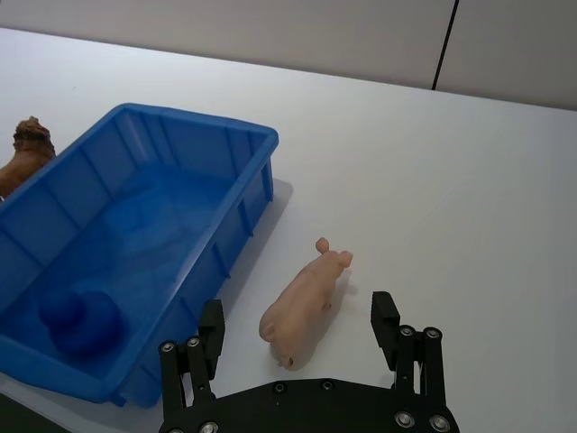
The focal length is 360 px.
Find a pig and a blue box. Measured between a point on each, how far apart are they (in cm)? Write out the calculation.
Pig: pixel (287, 320), depth ≈ 22.8 cm
Blue box: pixel (141, 218), depth ≈ 35.2 cm
Gap in the image plane ≈ 15.9 cm
Depth gap = 35.2 - 22.8 = 12.4 cm
Distance = √(gap in the image plane² + depth gap²) = √(15.9² + 12.4²) = 20.2 cm
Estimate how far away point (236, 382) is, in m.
0.250
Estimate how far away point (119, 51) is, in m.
0.614
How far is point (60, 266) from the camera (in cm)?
31.7
